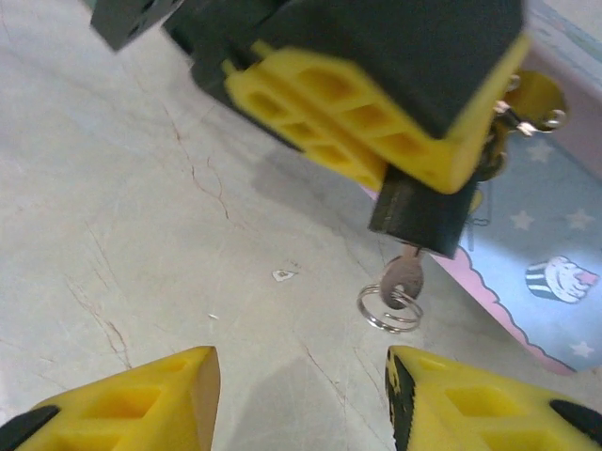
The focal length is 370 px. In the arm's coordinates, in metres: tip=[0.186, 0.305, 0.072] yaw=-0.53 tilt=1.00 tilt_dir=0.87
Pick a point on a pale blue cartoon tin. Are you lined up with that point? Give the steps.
Pale blue cartoon tin: pixel (550, 211)
Spot straight below the gripper: (263, 391)
Gap right in the image ~ 0.082 m
Gap up in the image ~ 0.048 m
Image right, in the arm's axes = (cos(yaw), sin(yaw)) = (cos(-0.53), sin(-0.53)) = (0.863, -0.506)
Image up, in the arm's axes = (-sin(yaw), cos(yaw)) = (0.506, 0.863)
Move = gap right * image right + gap up * image up = 0.082 * (0.863, -0.506) + 0.048 * (0.506, 0.863) = (0.095, 0.000) m
Target = tip + move = (0.186, 0.305) + (0.095, 0.000) = (0.281, 0.305) m
Distance to move = sqrt(0.095**2 + 0.000**2) = 0.095 m
Lined up (within 0.02 m)? 0.095 >= 0.02, so no
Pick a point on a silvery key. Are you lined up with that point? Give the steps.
Silvery key: pixel (403, 278)
Spot straight below the gripper: (263, 391)
Gap right in the image ~ 0.031 m
Gap up in the image ~ 0.025 m
Image right, in the arm's axes = (cos(yaw), sin(yaw)) = (cos(-0.53), sin(-0.53)) = (0.863, -0.506)
Image up, in the arm's axes = (-sin(yaw), cos(yaw)) = (0.506, 0.863)
Move = gap right * image right + gap up * image up = 0.031 * (0.863, -0.506) + 0.025 * (0.506, 0.863) = (0.039, 0.006) m
Target = tip + move = (0.186, 0.305) + (0.039, 0.006) = (0.225, 0.311) m
Distance to move = sqrt(0.039**2 + 0.006**2) = 0.039 m
Lined up (within 0.02 m)? 0.039 >= 0.02, so no
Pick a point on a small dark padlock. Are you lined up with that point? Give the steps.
Small dark padlock: pixel (419, 214)
Spot straight below the gripper: (263, 391)
Gap right in the image ~ 0.027 m
Gap up in the image ~ 0.035 m
Image right, in the arm's axes = (cos(yaw), sin(yaw)) = (cos(-0.53), sin(-0.53)) = (0.863, -0.506)
Image up, in the arm's axes = (-sin(yaw), cos(yaw)) = (0.506, 0.863)
Move = gap right * image right + gap up * image up = 0.027 * (0.863, -0.506) + 0.035 * (0.506, 0.863) = (0.041, 0.017) m
Target = tip + move = (0.186, 0.305) + (0.041, 0.017) = (0.227, 0.322) m
Distance to move = sqrt(0.041**2 + 0.017**2) = 0.044 m
Lined up (within 0.02 m)? 0.044 >= 0.02, so no
